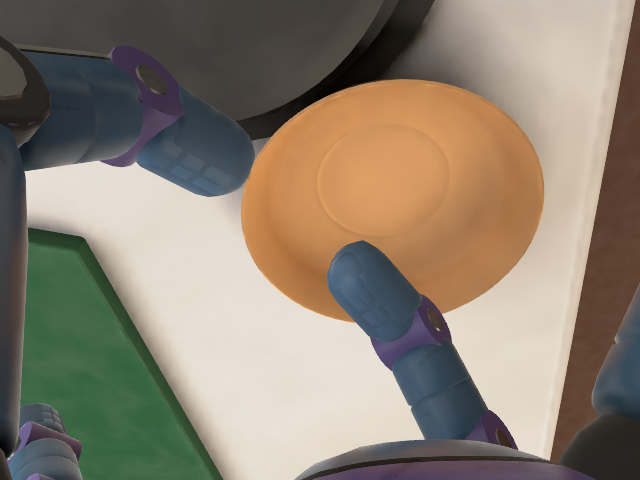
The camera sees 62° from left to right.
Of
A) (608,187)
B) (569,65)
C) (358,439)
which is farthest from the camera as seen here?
(608,187)

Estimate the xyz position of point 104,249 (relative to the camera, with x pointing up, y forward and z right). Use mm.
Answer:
(-7, 408, -166)

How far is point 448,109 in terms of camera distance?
31.9cm

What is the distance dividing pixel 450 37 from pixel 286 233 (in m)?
0.164

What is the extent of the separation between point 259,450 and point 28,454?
0.449 metres

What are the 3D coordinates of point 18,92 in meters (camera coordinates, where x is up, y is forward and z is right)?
(0.023, 0.082, -0.047)

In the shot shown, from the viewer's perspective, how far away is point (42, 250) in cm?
38.5

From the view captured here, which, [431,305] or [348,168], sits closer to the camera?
[431,305]

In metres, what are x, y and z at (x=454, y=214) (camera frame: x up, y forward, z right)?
(0.018, 0.374, 0.095)

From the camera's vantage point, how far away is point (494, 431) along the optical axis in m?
0.157

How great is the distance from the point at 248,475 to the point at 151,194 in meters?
0.399

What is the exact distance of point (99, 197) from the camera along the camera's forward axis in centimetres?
37.8

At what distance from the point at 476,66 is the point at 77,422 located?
481mm

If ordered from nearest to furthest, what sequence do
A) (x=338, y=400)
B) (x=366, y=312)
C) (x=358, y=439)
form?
(x=366, y=312), (x=338, y=400), (x=358, y=439)

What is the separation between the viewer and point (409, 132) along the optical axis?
339 mm

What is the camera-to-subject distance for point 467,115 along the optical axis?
31.9 cm

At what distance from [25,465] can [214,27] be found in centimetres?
19.6

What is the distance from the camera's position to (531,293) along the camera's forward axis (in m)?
0.439

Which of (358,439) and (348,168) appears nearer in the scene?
(348,168)

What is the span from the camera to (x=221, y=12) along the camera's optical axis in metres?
0.247

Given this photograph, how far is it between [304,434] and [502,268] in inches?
12.57

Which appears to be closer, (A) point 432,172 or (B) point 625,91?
(A) point 432,172

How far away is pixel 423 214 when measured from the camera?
379 millimetres
